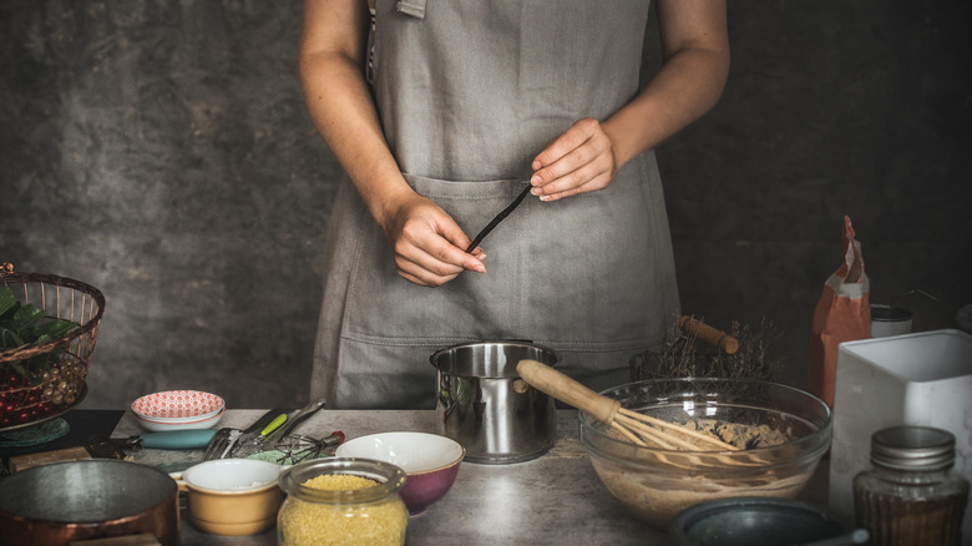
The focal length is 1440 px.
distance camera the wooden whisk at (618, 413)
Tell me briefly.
It's 1.44 meters away.
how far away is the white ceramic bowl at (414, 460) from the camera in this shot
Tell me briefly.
1.51 meters or so.
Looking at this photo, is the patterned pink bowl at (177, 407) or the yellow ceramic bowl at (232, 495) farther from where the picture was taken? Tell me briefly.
The patterned pink bowl sits farther back.
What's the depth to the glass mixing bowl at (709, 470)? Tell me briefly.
The glass mixing bowl at (709, 470) sits about 1.36 meters away.
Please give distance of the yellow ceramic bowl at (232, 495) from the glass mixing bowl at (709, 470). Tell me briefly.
Estimated: 0.46 meters.
